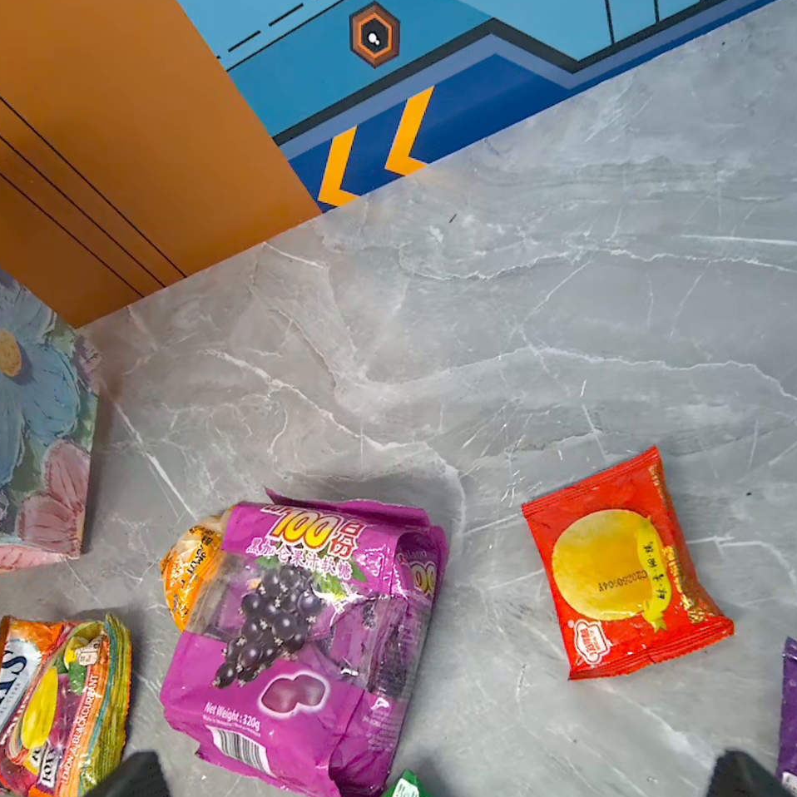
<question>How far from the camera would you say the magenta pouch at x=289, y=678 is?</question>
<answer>12.2in.</answer>
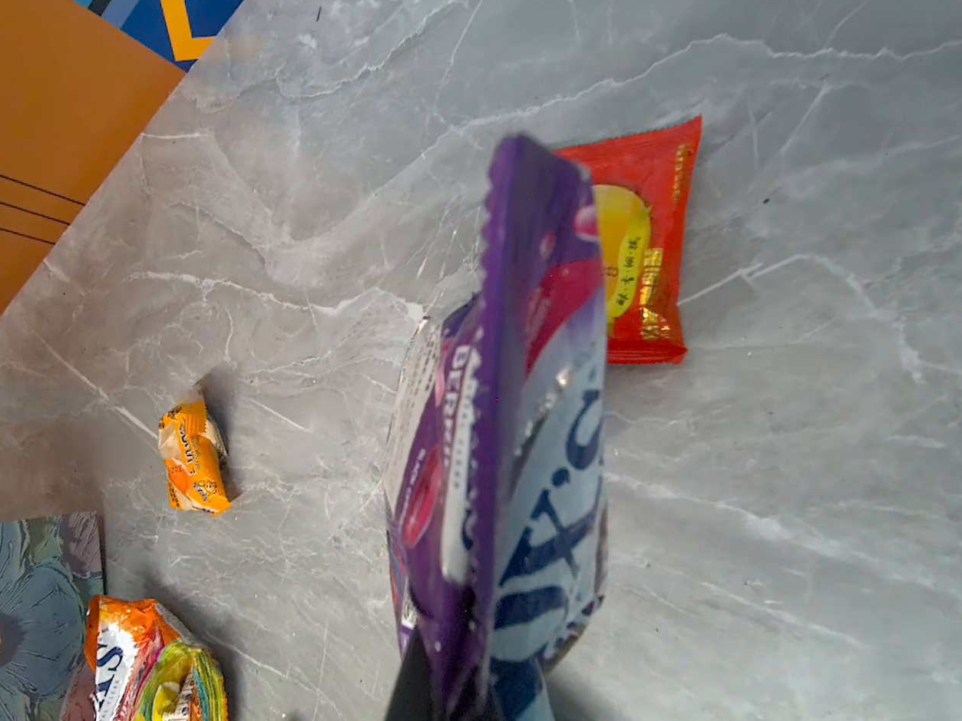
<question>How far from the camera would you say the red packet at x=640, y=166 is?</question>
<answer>9.3in.</answer>
